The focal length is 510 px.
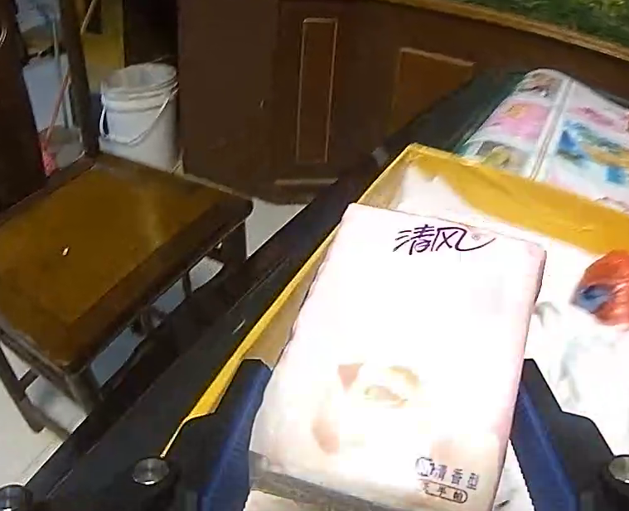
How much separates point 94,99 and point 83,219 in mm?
1338

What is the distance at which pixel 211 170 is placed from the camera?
1.818 m

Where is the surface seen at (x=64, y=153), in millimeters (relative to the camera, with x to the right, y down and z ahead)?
(-1098, -422, 1991)

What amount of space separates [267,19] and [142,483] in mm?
1500

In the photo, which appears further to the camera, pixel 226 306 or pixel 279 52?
pixel 279 52

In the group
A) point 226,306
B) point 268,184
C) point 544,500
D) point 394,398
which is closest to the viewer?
point 544,500

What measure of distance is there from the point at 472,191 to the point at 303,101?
133.3 centimetres

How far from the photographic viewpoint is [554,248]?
310mm

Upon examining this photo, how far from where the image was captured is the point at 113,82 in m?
1.821

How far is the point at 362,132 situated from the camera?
1615mm

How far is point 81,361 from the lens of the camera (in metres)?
0.572

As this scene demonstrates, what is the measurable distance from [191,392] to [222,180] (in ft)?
5.414

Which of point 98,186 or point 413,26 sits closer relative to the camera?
point 98,186

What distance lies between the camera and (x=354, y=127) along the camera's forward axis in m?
1.616

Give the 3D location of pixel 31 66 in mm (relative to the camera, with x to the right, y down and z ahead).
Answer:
(-1995, -1250, 2952)

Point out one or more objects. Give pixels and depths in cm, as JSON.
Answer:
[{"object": "pink tissue pack", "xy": [404, 350], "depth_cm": 10.5}, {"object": "yellow-rimmed tray", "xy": [475, 168], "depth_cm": 31.2}, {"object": "white bucket", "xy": [139, 114], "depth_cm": 172.8}, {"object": "wooden chair", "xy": [77, 243], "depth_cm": 74.3}]

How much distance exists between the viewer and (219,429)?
0.307 ft

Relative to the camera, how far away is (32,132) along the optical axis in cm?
78.3
